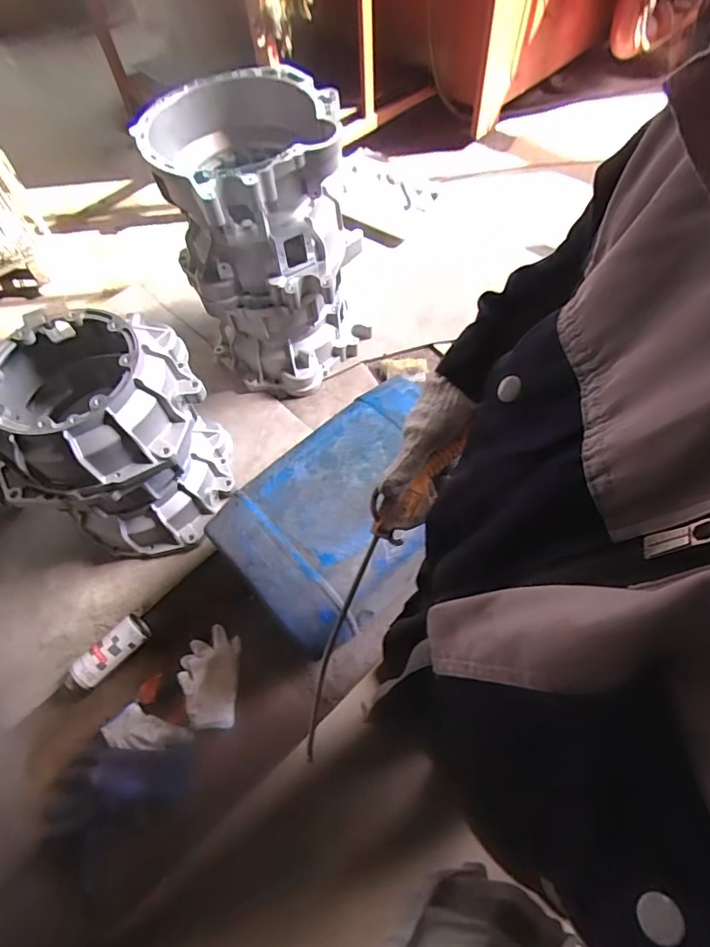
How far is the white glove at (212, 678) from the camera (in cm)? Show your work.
Edge pixels: (214, 625), (206, 730)
Actual size ≈ 18.7 cm
Apparent size = √((214 - 206)² + (730 - 625)²) = 105 px
Focal length ≈ 500 px
Depth = focal length · actual size / apparent size = 500 · 18.7 / 105 = 89.0 cm
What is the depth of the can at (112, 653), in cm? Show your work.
Edge pixels: (67, 688), (144, 621)
Actual size ≈ 18.6 cm
Apparent size = √((144 - 67)² + (688 - 621)²) = 102 px
Depth = focal length · actual size / apparent size = 500 · 18.6 / 102 = 91.2 cm
